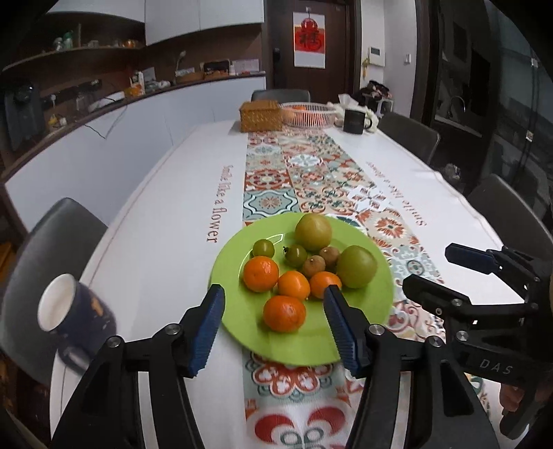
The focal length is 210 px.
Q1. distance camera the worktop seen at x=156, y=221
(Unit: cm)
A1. 35.5 centimetres.

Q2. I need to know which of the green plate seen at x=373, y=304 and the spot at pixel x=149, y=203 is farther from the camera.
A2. The spot at pixel x=149, y=203.

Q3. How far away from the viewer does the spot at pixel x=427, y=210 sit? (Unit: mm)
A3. 363 millimetres.

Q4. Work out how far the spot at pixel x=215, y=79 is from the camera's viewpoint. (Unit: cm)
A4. 136.0 centimetres.

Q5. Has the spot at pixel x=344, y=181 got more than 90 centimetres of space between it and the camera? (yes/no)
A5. No.

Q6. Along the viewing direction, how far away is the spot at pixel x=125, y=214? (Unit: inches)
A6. 14.9 inches.

